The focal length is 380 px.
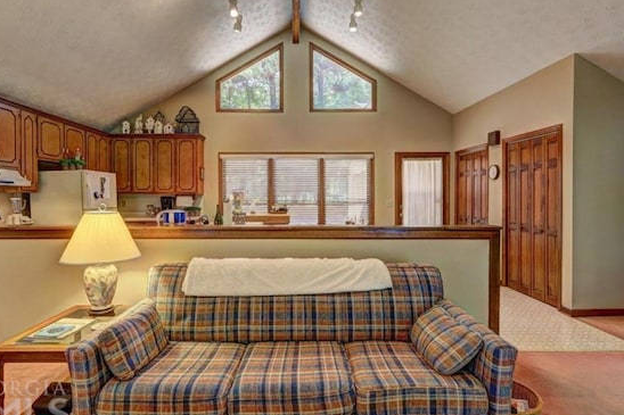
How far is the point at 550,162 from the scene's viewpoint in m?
4.39

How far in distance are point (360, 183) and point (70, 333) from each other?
5337 mm

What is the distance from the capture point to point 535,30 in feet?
12.9

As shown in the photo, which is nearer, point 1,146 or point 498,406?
point 498,406

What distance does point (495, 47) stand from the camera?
14.7 ft

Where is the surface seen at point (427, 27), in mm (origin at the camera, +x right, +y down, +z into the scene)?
(1402, -2192, 4685)

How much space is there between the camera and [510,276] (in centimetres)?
529

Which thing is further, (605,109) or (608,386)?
(605,109)

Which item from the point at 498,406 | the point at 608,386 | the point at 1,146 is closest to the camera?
the point at 498,406

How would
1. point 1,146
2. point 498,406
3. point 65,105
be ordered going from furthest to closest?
point 65,105, point 1,146, point 498,406

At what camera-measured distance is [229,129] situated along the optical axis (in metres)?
6.54

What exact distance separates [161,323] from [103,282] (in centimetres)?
52

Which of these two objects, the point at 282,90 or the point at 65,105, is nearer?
the point at 65,105

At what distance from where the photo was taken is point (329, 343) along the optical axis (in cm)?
223

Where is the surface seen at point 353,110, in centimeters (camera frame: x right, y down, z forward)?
(72, -169, 668)

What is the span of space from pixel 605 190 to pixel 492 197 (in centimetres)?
156

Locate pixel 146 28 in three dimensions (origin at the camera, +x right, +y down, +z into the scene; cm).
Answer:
(-188, -203, 423)

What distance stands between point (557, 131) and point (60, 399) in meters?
4.99

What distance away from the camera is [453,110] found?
662 centimetres

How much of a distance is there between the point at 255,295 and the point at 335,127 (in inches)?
189

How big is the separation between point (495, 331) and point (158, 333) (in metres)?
2.36

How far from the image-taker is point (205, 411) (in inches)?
65.9

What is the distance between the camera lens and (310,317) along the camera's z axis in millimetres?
2296
